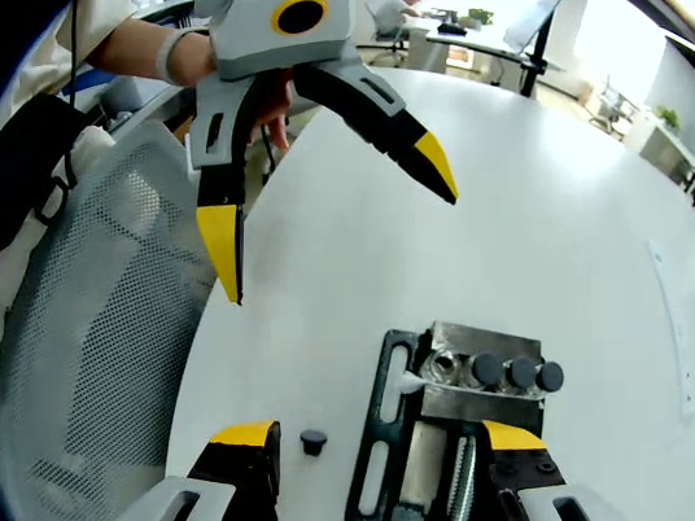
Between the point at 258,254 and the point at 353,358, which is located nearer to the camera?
the point at 353,358

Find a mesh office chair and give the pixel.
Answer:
(84, 357)

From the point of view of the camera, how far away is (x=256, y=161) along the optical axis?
169.7cm

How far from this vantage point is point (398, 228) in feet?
0.868

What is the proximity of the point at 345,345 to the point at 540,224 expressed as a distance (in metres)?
0.260

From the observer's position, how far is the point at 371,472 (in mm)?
146

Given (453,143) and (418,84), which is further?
(418,84)

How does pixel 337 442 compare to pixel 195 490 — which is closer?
pixel 195 490

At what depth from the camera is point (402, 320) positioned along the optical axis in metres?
0.211

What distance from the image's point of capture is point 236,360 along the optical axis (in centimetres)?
19.9

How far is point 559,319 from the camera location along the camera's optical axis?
0.198 metres

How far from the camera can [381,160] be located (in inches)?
13.02

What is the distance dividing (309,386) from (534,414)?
160 millimetres

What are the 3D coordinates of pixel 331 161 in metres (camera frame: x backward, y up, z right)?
(-0.334, 0.127, -0.022)

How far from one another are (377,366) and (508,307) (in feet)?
0.419

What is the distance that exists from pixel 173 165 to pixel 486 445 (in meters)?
0.336

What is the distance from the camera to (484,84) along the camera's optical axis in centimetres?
54.7

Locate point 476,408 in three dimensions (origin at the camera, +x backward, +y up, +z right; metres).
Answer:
(-0.130, -0.085, 0.075)
